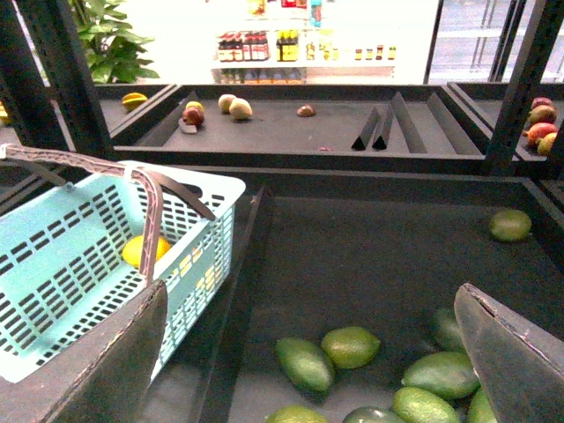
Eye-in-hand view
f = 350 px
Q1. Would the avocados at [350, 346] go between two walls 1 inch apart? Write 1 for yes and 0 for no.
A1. 0

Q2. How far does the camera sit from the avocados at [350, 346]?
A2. 19.9 inches

